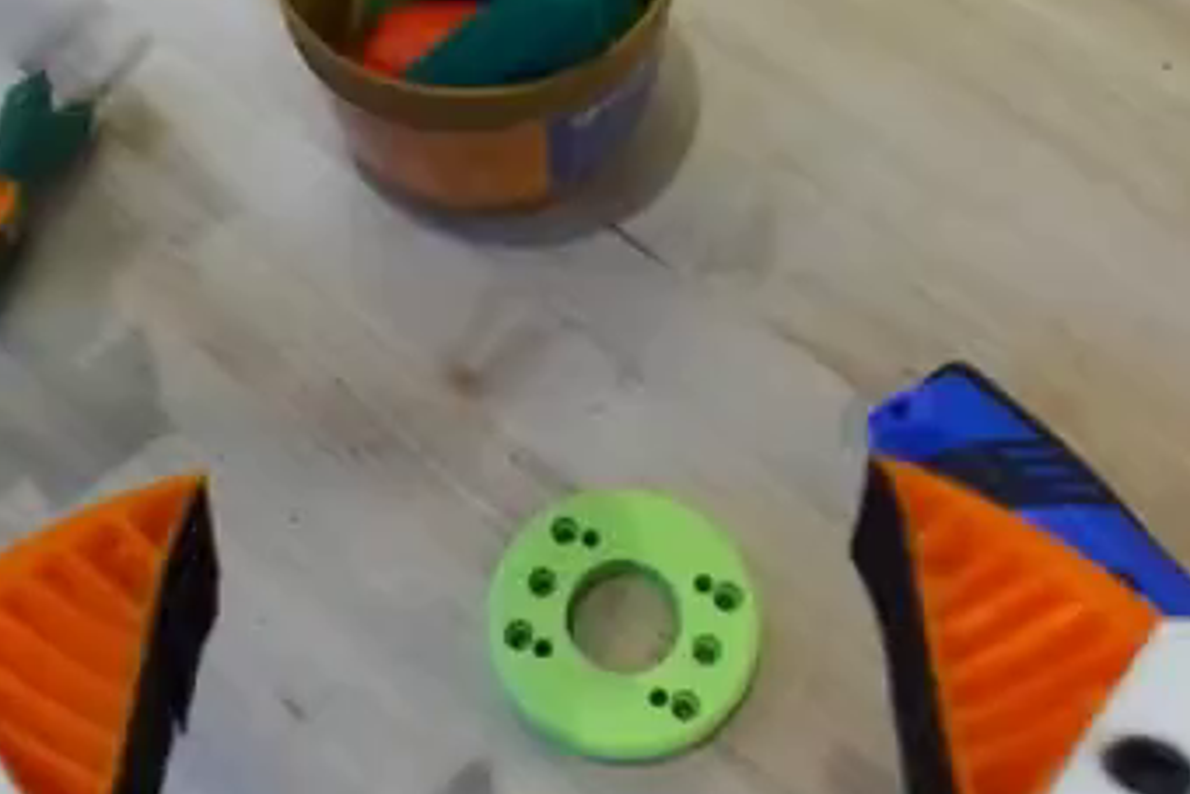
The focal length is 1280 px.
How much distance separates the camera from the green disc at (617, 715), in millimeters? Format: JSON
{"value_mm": 409}
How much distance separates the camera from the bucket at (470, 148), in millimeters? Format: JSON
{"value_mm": 435}
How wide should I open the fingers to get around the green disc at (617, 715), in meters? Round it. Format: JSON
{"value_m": 0.09}
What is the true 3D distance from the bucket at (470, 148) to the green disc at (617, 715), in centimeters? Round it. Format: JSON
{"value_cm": 19}
